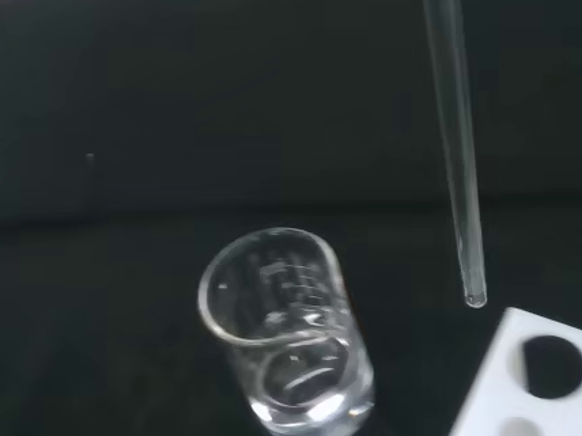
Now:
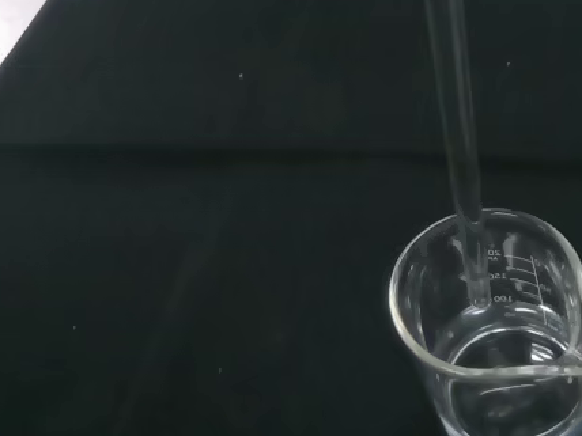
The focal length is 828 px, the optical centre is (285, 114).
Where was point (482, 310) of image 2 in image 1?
[280, 316]
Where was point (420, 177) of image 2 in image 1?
[241, 226]
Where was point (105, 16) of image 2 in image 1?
out of view
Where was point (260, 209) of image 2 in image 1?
[107, 265]
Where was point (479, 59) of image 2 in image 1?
[287, 130]
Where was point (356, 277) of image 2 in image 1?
[189, 311]
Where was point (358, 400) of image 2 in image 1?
[189, 406]
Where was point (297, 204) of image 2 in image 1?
[138, 257]
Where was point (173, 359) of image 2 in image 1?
[30, 396]
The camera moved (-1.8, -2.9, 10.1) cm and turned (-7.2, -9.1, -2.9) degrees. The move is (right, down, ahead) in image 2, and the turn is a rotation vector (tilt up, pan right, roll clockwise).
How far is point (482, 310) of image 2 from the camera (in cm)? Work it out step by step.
In image 1: (280, 316)
Lens distortion: small
Without the rotation = (280, 316) rotated by (7.2, 9.1, 2.9) degrees = (404, 213)
Disparity in y = 213 - 310 = -97 px
Pixels from centre = 213 - 114 = 99 px
Depth = (focal length · move down - pixels from centre · move ahead) / disparity = (828 · (-2.9) - 99 · 10.1) / (-97) = (-2401.2 - 999.9) / (-97) = -3401.1 / (-97) = 35.1 cm
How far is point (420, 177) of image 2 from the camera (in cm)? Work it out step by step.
In image 1: (241, 226)
Lens distortion: small
Without the rotation = (241, 226) rotated by (7.2, 9.1, 2.9) degrees = (370, 122)
Disparity in y = 122 - 177 = -55 px
Pixels from centre = 122 - 114 = 8 px
Depth = (focal length · move down - pixels from centre · move ahead) / disparity = (828 · (-2.9) - 8 · 10.1) / (-55) = (-2401.2 - 80.8) / (-55) = -2482 / (-55) = 45.1 cm
